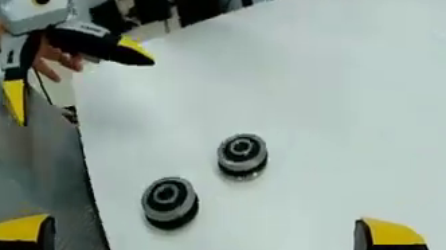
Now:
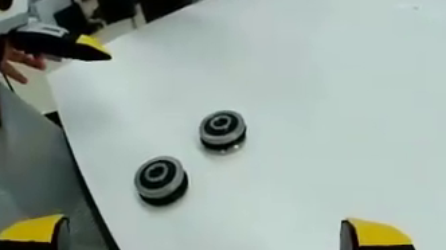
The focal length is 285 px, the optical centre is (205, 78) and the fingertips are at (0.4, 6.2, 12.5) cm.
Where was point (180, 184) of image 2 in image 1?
[190, 208]
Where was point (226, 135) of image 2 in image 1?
[245, 161]
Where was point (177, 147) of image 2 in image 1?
[192, 167]
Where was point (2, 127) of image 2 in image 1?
[27, 125]
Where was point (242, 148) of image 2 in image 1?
[261, 175]
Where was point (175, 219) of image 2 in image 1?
[181, 244]
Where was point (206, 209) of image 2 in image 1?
[215, 234]
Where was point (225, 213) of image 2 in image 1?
[234, 239]
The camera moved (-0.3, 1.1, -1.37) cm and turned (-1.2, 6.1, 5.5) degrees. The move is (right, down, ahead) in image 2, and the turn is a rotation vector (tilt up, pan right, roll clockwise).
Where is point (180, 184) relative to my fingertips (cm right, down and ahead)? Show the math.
Same point in image 1: (190, 208)
Lens distortion: too large to triangulate
Depth by eye ≈ 20.6 cm
Right of the camera ≈ -1.9 cm
Down from the camera ≈ 8.0 cm
From the fingertips = (right, down, depth) − fingertips = (-1.9, 8.0, 20.6) − (0.4, 6.2, 12.5) = (-2.3, 1.8, 8.1) cm
Would closing now pinch that exact spot? no
